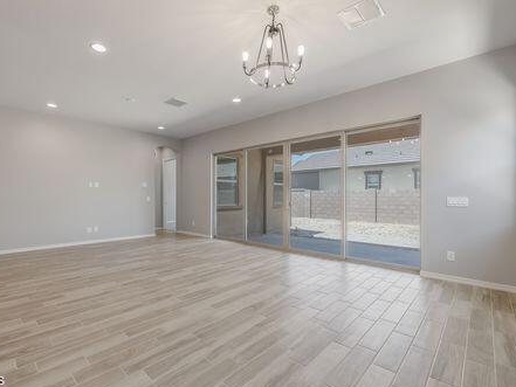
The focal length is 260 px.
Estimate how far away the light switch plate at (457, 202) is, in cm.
344.5
